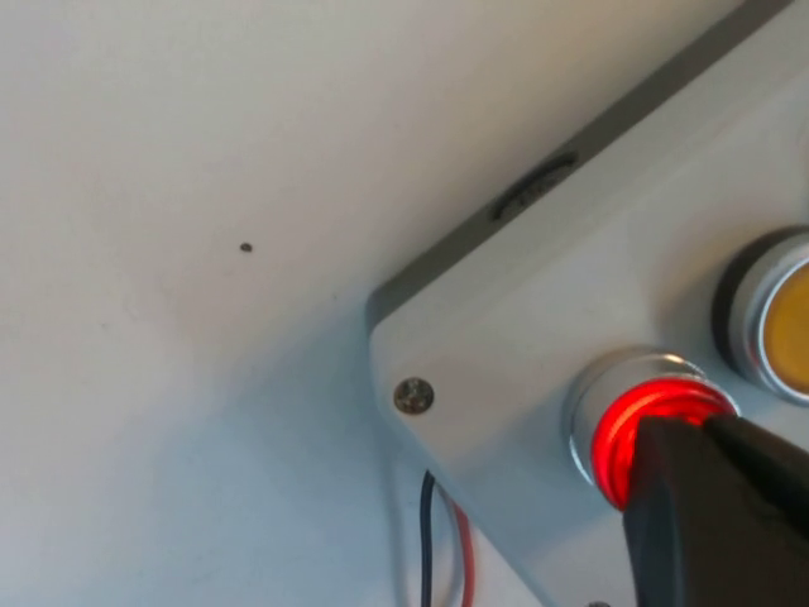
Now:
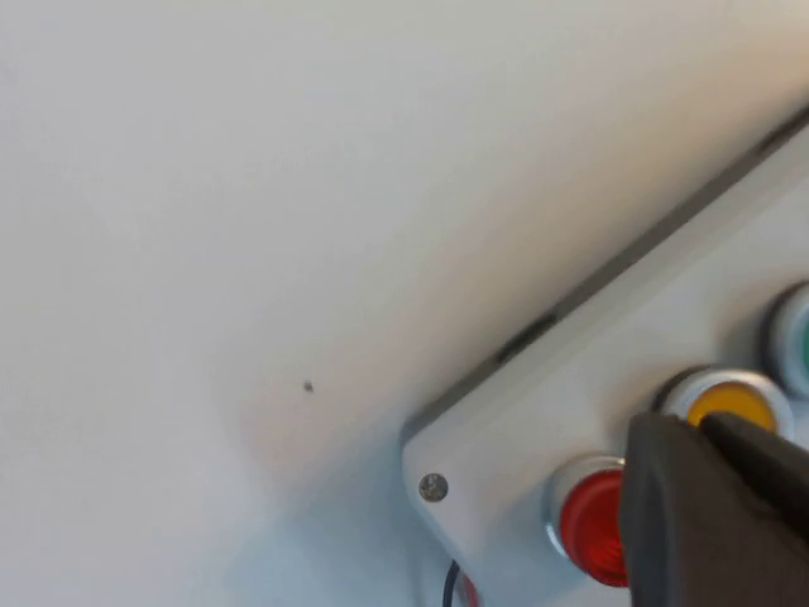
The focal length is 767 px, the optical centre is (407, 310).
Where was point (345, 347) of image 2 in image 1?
[294, 196]
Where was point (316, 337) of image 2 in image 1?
[254, 183]
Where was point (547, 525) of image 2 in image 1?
[570, 441]
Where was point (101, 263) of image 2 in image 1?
out of view
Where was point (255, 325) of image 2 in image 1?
[170, 167]
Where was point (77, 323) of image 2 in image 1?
out of view
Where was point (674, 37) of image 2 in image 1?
out of view
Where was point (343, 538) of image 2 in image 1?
[299, 434]
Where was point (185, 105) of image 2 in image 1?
out of view
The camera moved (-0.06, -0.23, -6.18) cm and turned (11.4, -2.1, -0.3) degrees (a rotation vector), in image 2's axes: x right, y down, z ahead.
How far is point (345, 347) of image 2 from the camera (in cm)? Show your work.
Same point in image 1: (294, 196)
Lens distortion: small
Without the rotation = (294, 196) rotated by (-11.4, 2.1, 0.3) degrees = (324, 349)
Shift in x = 324 − 345 = -21 px
Pixels from centre = 324 − 407 = -83 px
Depth = (focal length × move right − pixels from centre × move ahead) ÷ shift = (767 × (-0.06) − (-83) × (-6.18)) ÷ (-21) = (-46.02 − 512.94) ÷ (-21) = -558.96 ÷ (-21) = 26.6 cm
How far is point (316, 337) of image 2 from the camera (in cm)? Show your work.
Same point in image 1: (254, 183)
Lens distortion: small
Without the rotation = (254, 183) rotated by (-11.4, 2.1, 0.3) degrees = (285, 336)
Shift in x = 285 − 316 = -31 px
Pixels from centre = 285 − 407 = -122 px
Depth = (focal length × move right − pixels from centre × move ahead) ÷ shift = (767 × (-0.06) − (-122) × (-6.18)) ÷ (-31) = (-46.02 − 753.96) ÷ (-31) = -799.98 ÷ (-31) = 25.8 cm
